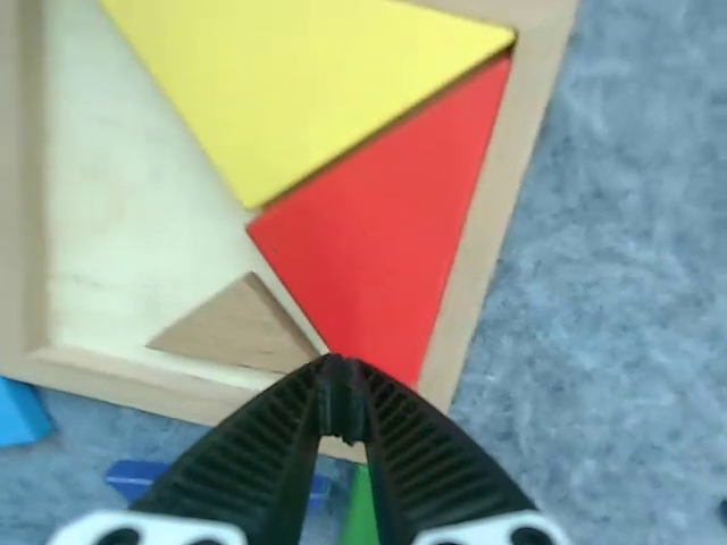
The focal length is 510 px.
Judge whether point (x=187, y=276) lies more than 300 mm away from the camera. Yes or no?
Answer:
no
Give me the direct distance from point (x=187, y=276) to point (x=569, y=162). Report lengths in mm.
Answer:
~99 mm
Give an estimate of the distance between point (x=68, y=214) and point (x=554, y=190). Report lengths in mm.
Answer:
~122 mm
Tell me the distance between the camera and point (x=3, y=107). Report lengths in mm.
Answer:
~118 mm
From this vantage point, how far off is point (x=569, y=162) in mm?
Answer:
~119 mm
please estimate depth for point (x=554, y=190)
Report lengths in mm.
Answer:
~122 mm
what depth is point (x=205, y=136) at
Report lengths in mm.
Answer:
~115 mm
